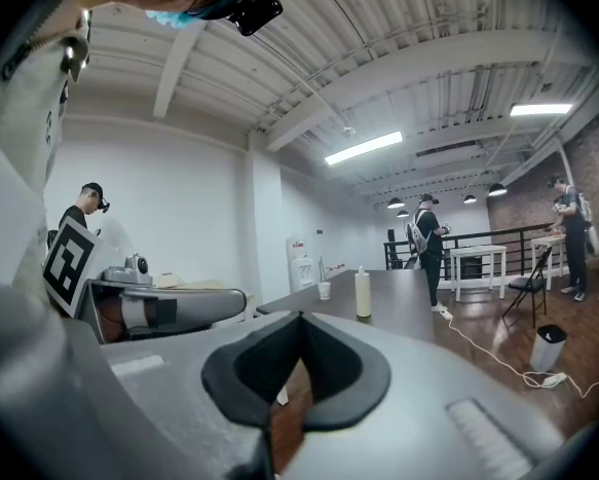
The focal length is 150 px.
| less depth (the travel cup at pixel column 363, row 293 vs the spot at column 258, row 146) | travel cup at pixel column 363, row 293 |
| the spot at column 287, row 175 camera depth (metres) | 2.80 |
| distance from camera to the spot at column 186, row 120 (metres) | 1.40 |
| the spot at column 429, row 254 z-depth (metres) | 1.61 |
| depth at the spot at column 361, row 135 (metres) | 2.34 |
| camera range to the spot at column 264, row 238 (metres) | 2.06 |
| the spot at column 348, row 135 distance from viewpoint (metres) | 1.68 |
